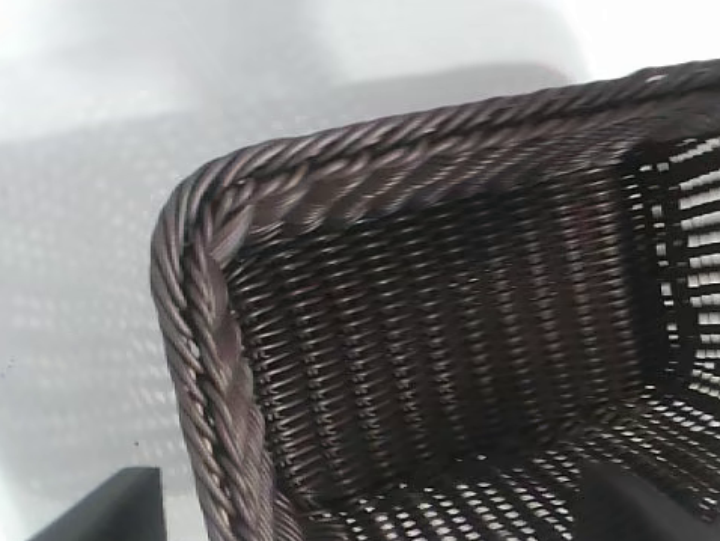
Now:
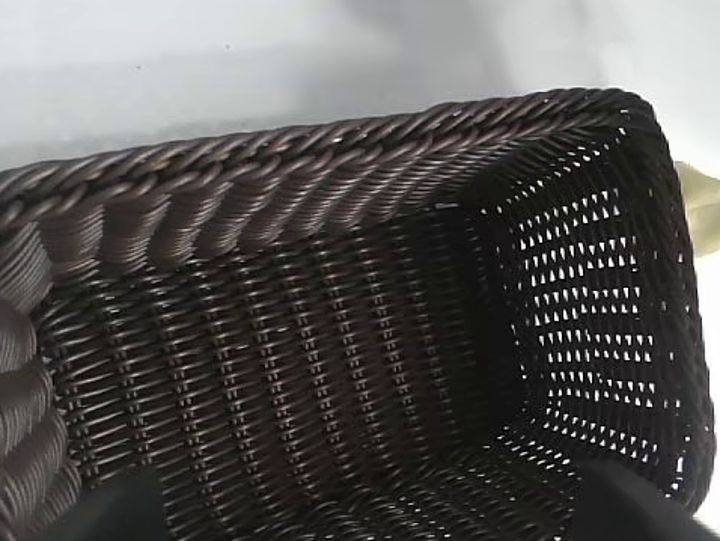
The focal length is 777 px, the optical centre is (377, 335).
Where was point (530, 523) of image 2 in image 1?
[682, 484]
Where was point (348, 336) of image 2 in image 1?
[504, 295]
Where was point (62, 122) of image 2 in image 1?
[246, 85]
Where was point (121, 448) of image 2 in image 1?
[297, 395]
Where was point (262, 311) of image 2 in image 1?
[424, 270]
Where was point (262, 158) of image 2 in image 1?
[465, 132]
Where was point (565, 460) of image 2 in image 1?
[715, 422]
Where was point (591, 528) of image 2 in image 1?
on the gripper
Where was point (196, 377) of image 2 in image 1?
[363, 332]
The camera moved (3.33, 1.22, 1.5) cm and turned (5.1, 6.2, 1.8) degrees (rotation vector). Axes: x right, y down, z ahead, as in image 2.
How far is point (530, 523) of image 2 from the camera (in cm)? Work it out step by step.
Match in image 1: (682, 484)
Lens distortion: small
Without the rotation = (682, 484) rotated by (-5.1, -6.2, -1.8) degrees = (599, 542)
Shift in x = 599 − 530 = 69 px
Pixels from centre = 599 − 377 = 222 px
Depth = (focal length × move right − pixels from centre × move ahead) ÷ shift = (777 × 3.33 − 222 × 1.5) ÷ 69 = (2587.41 − 333) ÷ 69 = 2254.41 ÷ 69 = 32.7 cm
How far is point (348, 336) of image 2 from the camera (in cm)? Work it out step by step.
Match in image 1: (504, 295)
Lens distortion: small
Without the rotation = (504, 295) rotated by (-5.1, -6.2, -1.8) degrees = (419, 362)
Shift in x = 419 − 348 = 71 px
Pixels from centre = 419 − 377 = 42 px
Depth = (focal length × move right − pixels from centre × move ahead) ÷ shift = (777 × 3.33 − 42 × 1.5) ÷ 71 = (2587.41 − 63) ÷ 71 = 2524.41 ÷ 71 = 35.6 cm
